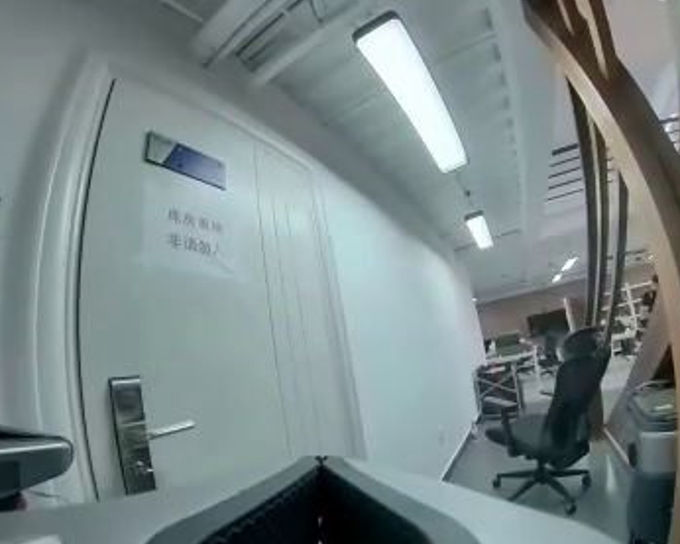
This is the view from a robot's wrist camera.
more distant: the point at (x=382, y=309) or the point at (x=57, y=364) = the point at (x=382, y=309)
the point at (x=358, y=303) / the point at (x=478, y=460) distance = 177 cm
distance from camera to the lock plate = 46 cm
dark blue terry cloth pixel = not in view
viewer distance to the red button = not in view
